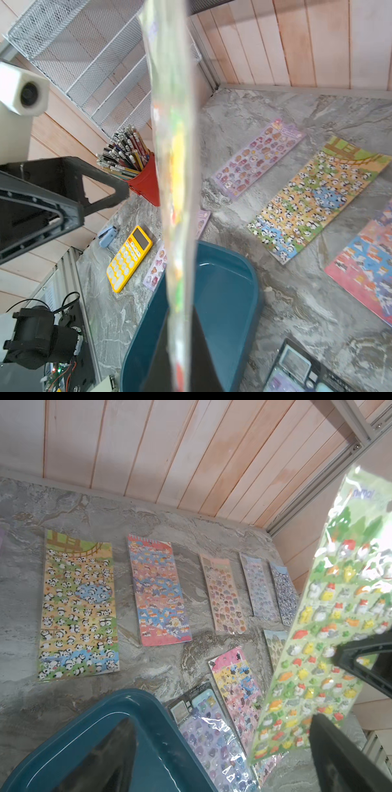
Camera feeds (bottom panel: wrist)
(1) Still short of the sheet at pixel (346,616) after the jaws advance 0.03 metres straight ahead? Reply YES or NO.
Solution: YES.
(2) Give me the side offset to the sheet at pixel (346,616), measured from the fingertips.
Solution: Right by 7.9 centimetres.
